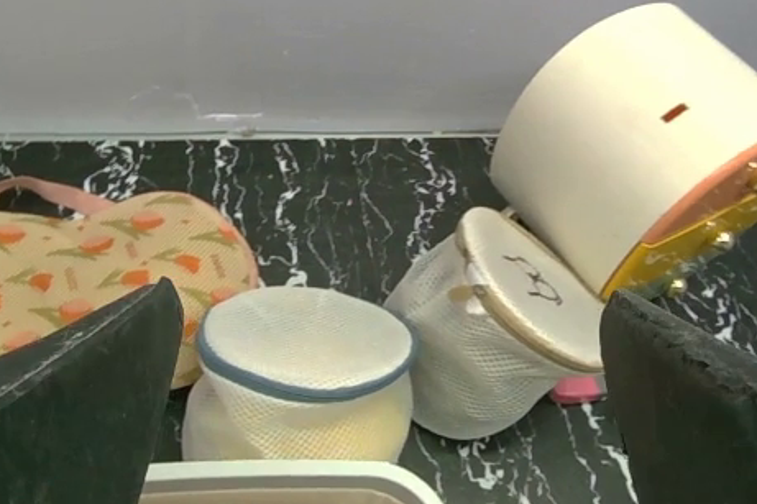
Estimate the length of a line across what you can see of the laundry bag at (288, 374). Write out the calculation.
Physical span ≈ 13.5 cm
Edge pixels: (202, 374), (406, 374)
Span in pixels = 406 - 202 = 204 px
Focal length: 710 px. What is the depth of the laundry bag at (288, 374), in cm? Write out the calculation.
Depth = focal length * physical span / span in pixels = 710 * 13.5 / 204 = 47.0 cm
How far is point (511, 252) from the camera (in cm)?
56.4
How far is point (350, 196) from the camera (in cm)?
74.3
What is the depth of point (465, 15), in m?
0.726
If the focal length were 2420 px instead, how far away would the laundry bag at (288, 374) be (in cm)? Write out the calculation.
Depth = focal length * physical span / span in pixels = 2420 * 13.5 / 204 = 160.1 cm
